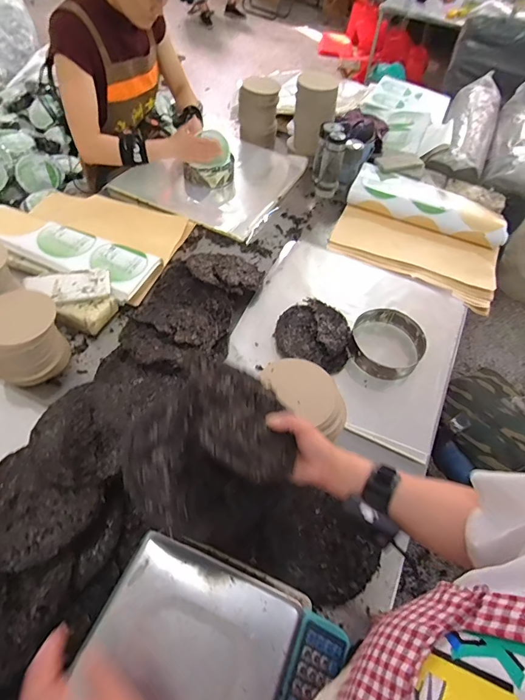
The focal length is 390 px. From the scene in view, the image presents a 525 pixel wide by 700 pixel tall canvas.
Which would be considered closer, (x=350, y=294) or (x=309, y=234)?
(x=350, y=294)

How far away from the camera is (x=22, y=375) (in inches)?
29.94

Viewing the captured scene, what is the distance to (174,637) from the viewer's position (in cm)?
48.6

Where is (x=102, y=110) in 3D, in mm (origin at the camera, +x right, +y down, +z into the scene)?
(-458, -688, 1118)

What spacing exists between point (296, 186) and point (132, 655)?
4.219 feet

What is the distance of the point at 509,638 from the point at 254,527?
0.49 meters

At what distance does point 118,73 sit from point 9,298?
807mm

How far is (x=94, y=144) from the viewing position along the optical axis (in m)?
1.13

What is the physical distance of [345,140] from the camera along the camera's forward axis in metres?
1.17

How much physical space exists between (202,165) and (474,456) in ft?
3.73

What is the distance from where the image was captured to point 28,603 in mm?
536

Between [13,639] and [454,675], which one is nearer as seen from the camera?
[454,675]

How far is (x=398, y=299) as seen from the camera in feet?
3.45

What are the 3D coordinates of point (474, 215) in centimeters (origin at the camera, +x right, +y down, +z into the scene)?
(66.3, -42.0, 121.5)

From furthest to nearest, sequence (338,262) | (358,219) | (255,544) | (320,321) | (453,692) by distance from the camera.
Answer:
(358,219) → (338,262) → (320,321) → (255,544) → (453,692)

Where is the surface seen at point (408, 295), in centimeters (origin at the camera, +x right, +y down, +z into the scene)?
(39.8, -15.0, 106.0)

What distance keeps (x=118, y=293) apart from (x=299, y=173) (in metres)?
0.80

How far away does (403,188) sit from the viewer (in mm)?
1235

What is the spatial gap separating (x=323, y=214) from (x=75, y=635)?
1.20 meters

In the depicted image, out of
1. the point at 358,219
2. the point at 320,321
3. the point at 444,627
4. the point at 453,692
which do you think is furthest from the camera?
the point at 358,219

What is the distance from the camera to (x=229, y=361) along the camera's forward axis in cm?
89.9

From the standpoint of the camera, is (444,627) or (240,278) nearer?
(444,627)

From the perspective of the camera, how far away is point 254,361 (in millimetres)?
895
